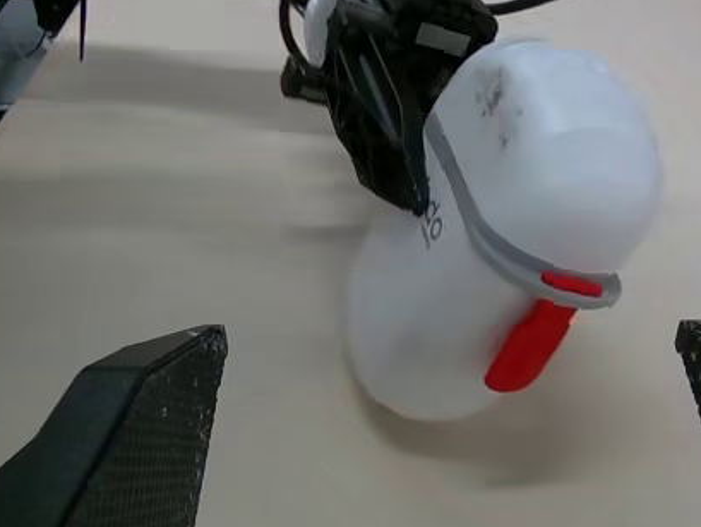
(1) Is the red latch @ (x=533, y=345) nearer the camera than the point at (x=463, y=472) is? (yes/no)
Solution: Yes
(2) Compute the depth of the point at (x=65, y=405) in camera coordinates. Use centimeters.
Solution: 7.0 centimeters
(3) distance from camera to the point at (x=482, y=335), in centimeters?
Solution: 16.8 centimeters
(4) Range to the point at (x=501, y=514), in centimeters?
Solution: 18.5 centimeters
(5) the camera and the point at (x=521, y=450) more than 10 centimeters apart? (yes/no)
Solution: Yes
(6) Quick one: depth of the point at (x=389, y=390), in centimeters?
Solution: 18.8 centimeters
